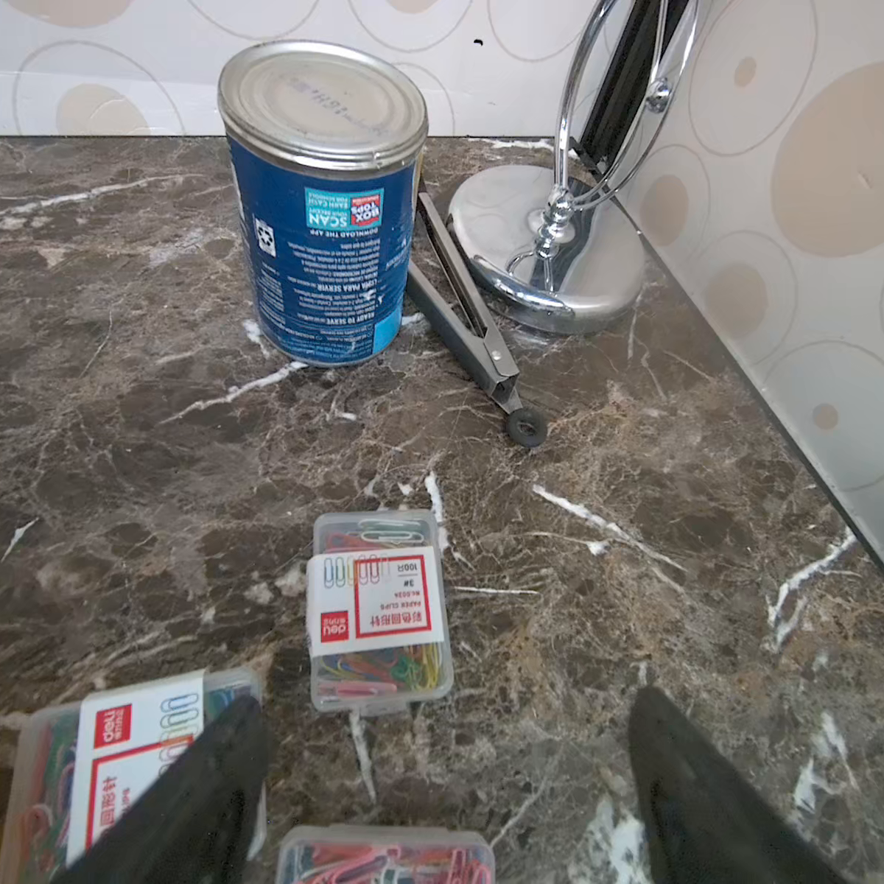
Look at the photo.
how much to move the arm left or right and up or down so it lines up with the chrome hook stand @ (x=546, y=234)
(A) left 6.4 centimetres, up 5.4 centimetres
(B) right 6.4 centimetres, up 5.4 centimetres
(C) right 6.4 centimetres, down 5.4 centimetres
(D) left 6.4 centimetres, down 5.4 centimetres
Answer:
(B)
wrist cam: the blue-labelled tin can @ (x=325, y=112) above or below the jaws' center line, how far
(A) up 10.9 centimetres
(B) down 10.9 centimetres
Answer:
(A)
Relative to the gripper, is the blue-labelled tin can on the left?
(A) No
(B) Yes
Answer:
(B)
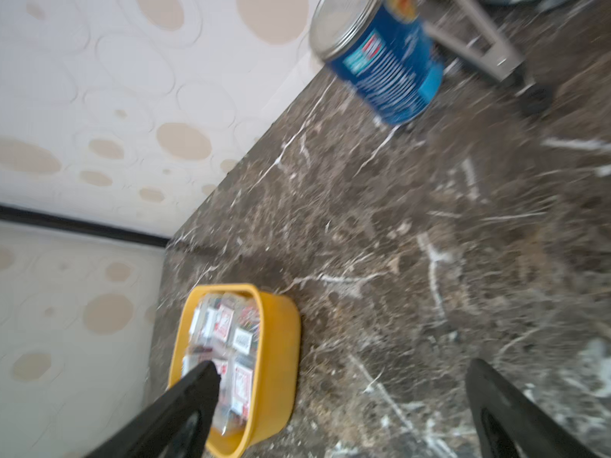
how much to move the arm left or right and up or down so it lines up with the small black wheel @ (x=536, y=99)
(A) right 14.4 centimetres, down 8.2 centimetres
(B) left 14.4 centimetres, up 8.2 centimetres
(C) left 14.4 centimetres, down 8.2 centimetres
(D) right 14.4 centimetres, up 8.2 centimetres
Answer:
(D)
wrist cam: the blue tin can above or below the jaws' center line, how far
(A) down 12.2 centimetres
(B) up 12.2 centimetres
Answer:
(B)
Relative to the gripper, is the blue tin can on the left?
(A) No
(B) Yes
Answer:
(A)
